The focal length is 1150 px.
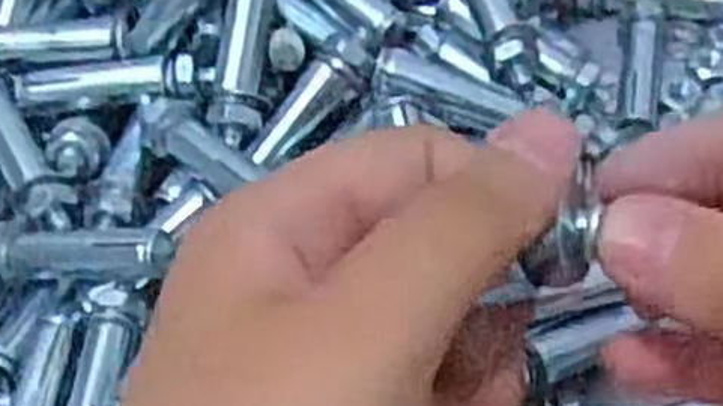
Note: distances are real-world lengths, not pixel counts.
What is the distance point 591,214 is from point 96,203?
5.99 inches

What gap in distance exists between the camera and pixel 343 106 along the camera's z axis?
0.993ft

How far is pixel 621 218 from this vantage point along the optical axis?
0.18 meters

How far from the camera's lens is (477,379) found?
202 mm

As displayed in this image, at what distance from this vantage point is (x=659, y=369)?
203mm

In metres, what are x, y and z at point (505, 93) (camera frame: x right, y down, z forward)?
(0.039, -0.029, 0.310)

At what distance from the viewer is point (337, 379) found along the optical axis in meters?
0.17

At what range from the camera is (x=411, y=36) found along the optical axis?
1.105ft

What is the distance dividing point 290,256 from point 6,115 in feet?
0.48

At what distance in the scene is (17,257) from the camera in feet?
0.94

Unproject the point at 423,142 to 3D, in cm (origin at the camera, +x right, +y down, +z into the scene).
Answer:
(1.1, -1.1, 21.3)

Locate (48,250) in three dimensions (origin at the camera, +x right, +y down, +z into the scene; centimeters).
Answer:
(-7.9, 1.2, 29.2)

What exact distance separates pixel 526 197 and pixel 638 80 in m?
0.17

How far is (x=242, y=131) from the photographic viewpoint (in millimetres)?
299

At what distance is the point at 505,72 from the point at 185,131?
86 mm

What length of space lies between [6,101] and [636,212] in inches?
7.54

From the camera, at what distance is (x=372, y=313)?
0.18 metres
